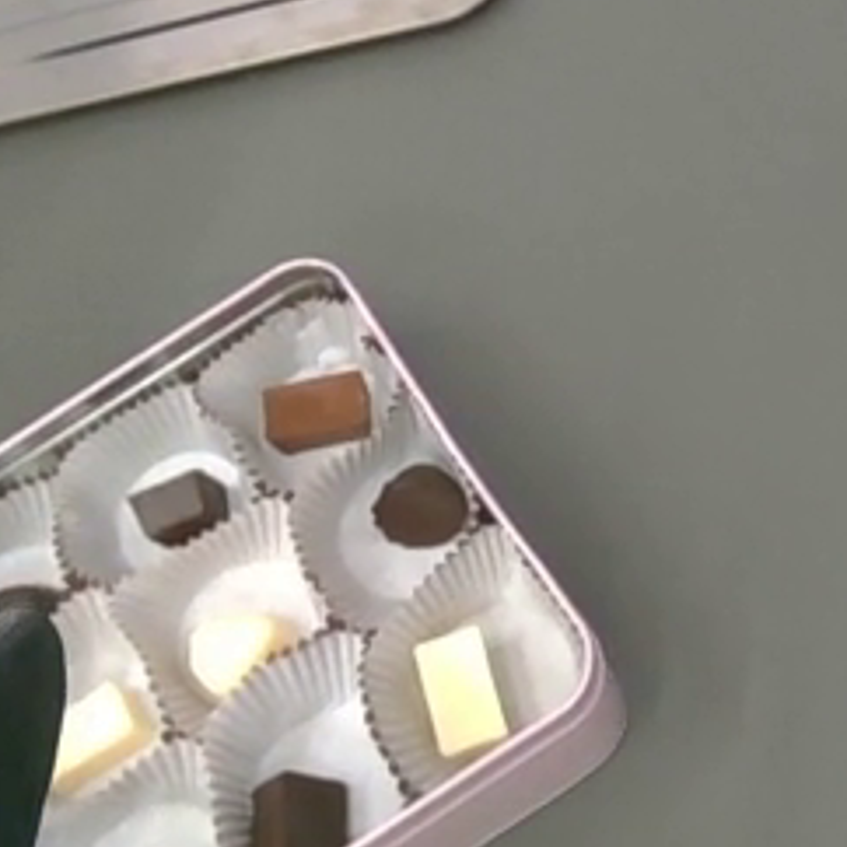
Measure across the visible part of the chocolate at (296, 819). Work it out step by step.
Real size ~ 2.8 cm
Opposite edges: (253, 819), (348, 819)
Size in pixels = 348 - 253 = 95 px
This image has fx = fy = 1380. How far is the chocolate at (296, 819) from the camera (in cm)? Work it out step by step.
Distance = focal length * real size / size in pixels = 1380 * 2.8 / 95 = 40.7 cm
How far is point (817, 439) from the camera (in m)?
0.442
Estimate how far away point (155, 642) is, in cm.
43.4
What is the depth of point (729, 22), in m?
0.527
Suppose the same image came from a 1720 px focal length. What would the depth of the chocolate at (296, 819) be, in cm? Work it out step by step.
Distance = focal length * real size / size in pixels = 1720 * 2.8 / 95 = 50.7 cm
